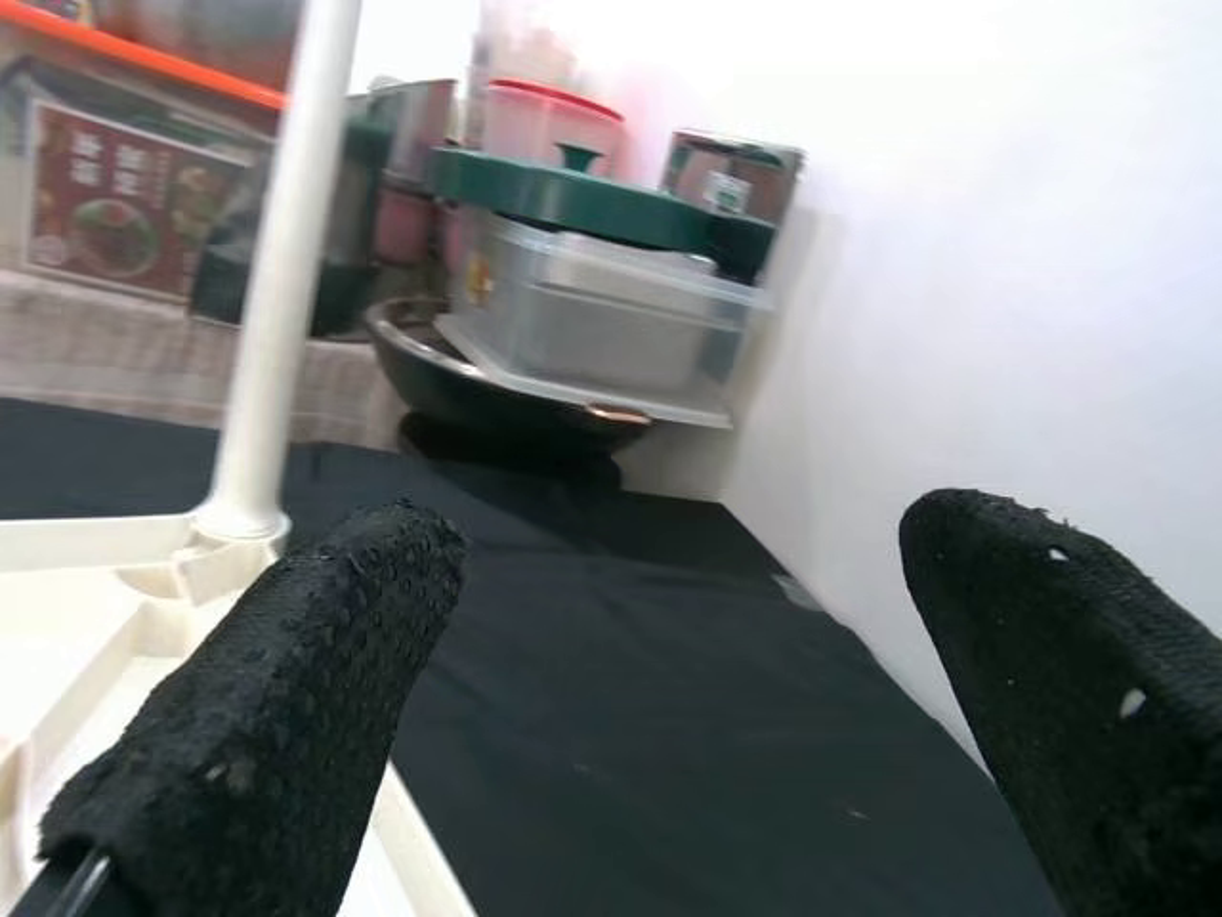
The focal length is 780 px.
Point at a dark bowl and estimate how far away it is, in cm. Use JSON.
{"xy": [409, 352], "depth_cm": 77.2}
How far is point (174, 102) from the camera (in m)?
0.831
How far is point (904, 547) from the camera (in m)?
0.105
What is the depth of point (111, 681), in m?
0.363
